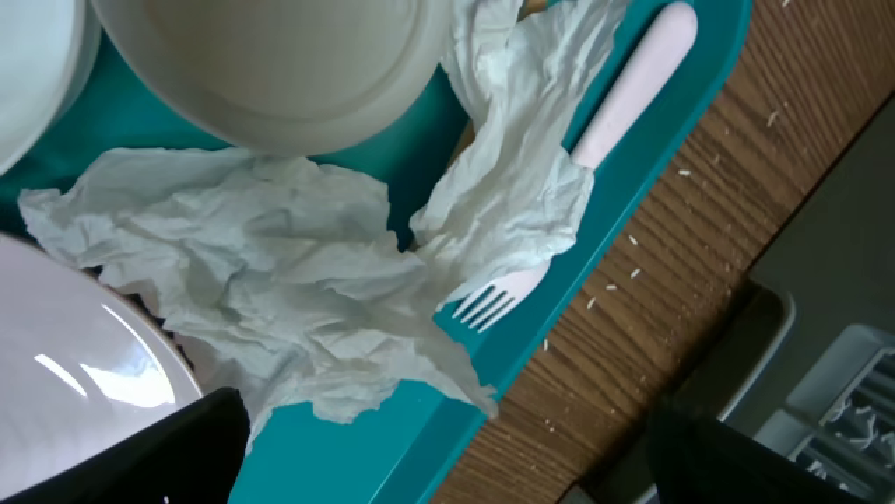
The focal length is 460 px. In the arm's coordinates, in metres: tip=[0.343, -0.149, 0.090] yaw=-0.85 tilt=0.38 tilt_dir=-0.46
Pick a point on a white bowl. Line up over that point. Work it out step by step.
White bowl: at (51, 30)
Spot straight below the gripper: (364, 267)
Error right in the image ≈ -0.082 m
Error up in the image ≈ 0.081 m
Image right, in the arm's axes = (cos(yaw), sin(yaw)) = (cos(-0.85), sin(-0.85)) = (0.660, -0.751)
Image up, in the arm's axes = (-sin(yaw), cos(yaw)) = (0.751, 0.660)
Move = error right × image right + error up × image up = -0.082 × (0.660, -0.751) + 0.081 × (0.751, 0.660) = (0.007, 0.115) m
New position = tip + move = (0.343, -0.149) + (0.007, 0.115) = (0.350, -0.034) m
Distance to move = √(0.007² + 0.115²) = 0.115 m
Lined up before the move (within 0.02 m)? 0.115 ≥ 0.02, so no
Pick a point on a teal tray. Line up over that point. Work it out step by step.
Teal tray: at (378, 461)
Spot straight below the gripper: (364, 267)
Error right in the image ≈ 0.001 m
Error up in the image ≈ -0.097 m
Image right, in the arm's axes = (cos(yaw), sin(yaw)) = (cos(-0.85), sin(-0.85)) = (0.660, -0.751)
Image up, in the arm's axes = (-sin(yaw), cos(yaw)) = (0.751, 0.660)
Move = error right × image right + error up × image up = 0.001 × (0.660, -0.751) + (-0.097) × (0.751, 0.660) = (-0.072, -0.065) m
New position = tip + move = (0.343, -0.149) + (-0.072, -0.065) = (0.271, -0.214) m
Distance to move = √((-0.072)² + (-0.065)²) = 0.097 m
Lined up before the move (within 0.02 m)? 0.097 ≥ 0.02, so no
